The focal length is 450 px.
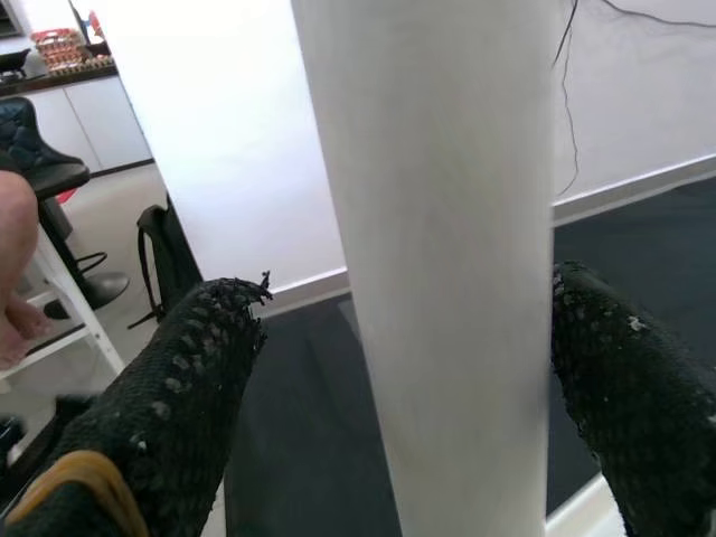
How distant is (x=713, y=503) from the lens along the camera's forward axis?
0.177ft

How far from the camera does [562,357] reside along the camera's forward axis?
83mm

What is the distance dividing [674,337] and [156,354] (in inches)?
3.12

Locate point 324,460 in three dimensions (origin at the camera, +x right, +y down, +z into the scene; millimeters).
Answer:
(-18, 114, 258)

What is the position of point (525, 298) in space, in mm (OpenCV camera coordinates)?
(28, 6, 75)

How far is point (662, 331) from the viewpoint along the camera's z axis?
0.229 ft

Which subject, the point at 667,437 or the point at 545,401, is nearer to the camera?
the point at 667,437

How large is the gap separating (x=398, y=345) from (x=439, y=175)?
0.030m

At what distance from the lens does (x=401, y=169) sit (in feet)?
0.214

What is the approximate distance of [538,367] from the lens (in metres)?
0.082

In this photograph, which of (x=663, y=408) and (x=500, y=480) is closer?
(x=663, y=408)

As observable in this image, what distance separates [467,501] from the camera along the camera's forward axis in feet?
0.280

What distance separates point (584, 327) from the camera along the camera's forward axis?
7.7cm

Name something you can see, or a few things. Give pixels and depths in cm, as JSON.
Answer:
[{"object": "leg", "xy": [449, 246], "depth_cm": 7.1}]

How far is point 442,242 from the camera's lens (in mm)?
70

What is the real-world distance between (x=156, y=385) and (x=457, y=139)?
0.176 ft

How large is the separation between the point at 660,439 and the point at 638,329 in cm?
1.7
